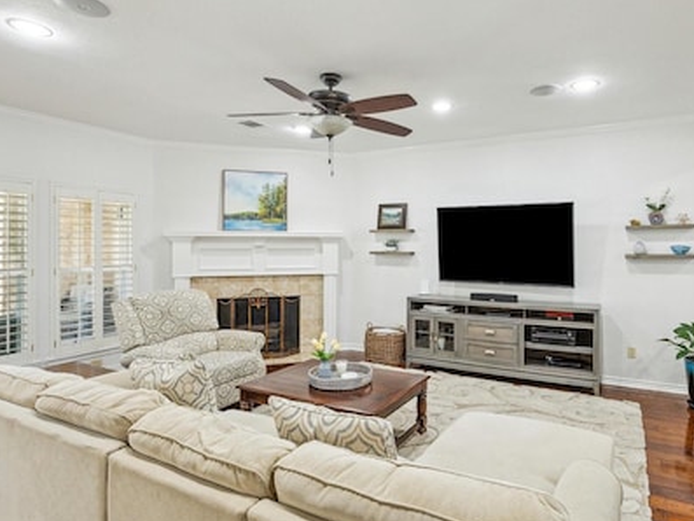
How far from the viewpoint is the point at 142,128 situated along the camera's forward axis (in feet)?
17.2

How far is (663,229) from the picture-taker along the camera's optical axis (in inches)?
169

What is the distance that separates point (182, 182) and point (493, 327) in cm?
408

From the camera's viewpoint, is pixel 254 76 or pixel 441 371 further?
pixel 441 371

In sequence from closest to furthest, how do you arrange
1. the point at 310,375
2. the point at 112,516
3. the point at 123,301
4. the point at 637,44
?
the point at 112,516
the point at 637,44
the point at 310,375
the point at 123,301

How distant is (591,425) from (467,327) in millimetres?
1669

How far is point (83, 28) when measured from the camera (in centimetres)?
289

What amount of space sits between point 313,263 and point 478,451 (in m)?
4.27

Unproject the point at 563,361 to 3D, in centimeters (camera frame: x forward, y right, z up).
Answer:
(447, 222, -102)

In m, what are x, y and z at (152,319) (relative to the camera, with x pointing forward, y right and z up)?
(4.48, -1.74, -0.53)

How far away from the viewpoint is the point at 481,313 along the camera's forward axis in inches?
196

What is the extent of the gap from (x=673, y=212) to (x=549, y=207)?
3.88 feet

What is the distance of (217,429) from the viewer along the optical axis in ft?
5.21

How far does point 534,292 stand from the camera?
500cm

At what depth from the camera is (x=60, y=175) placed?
5.01 metres

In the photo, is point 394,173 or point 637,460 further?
point 394,173

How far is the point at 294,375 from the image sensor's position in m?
3.63

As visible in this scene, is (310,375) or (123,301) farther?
(123,301)

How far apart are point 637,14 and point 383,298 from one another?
4410mm

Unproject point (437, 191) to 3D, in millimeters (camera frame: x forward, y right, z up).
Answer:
(5698, 1183, 881)

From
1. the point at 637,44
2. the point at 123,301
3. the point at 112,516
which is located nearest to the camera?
the point at 112,516

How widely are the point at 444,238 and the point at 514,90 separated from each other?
219cm

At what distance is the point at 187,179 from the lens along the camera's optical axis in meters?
5.88
